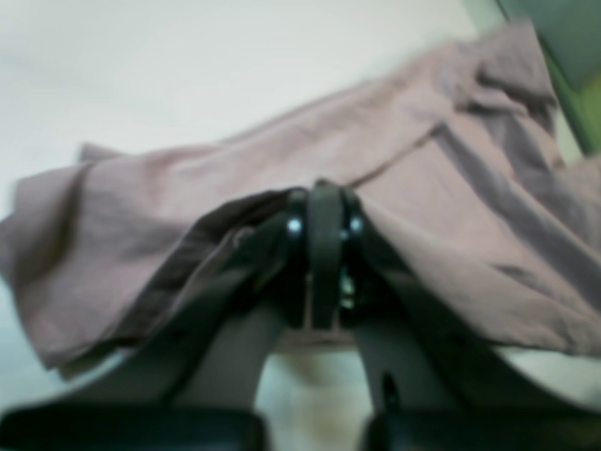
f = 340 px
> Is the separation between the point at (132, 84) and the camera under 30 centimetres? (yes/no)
yes
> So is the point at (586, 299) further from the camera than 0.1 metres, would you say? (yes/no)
yes
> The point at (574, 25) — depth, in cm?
47.1 centimetres
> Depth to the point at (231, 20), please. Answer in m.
0.289 metres
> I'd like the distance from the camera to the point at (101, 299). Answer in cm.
17.6 centimetres
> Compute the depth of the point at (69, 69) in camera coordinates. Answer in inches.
8.9 inches
